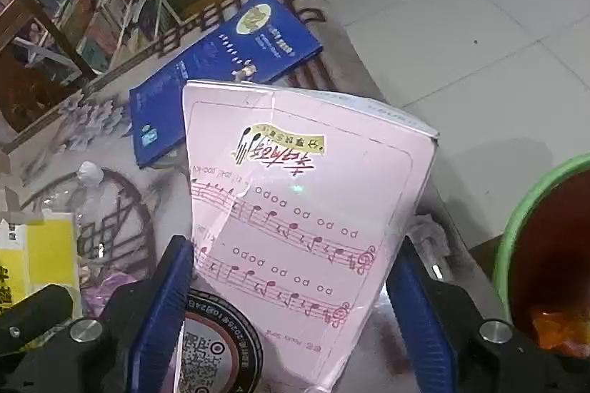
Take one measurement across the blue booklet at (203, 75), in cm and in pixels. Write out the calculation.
Real size ≈ 25.5 cm
Endpoints: (132, 123), (294, 15)
Size in pixels = √((294 − 132)² + (123 − 15)²) = 195 px
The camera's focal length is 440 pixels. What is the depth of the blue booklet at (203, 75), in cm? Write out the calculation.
Distance from the camera = focal length × real size / size in pixels = 440 × 25.5 / 195 = 57.5 cm
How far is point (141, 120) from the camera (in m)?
0.554
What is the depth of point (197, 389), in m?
0.103
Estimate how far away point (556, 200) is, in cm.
34.9
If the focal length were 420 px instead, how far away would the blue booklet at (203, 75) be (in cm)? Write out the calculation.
Distance from the camera = focal length × real size / size in pixels = 420 × 25.5 / 195 = 54.9 cm
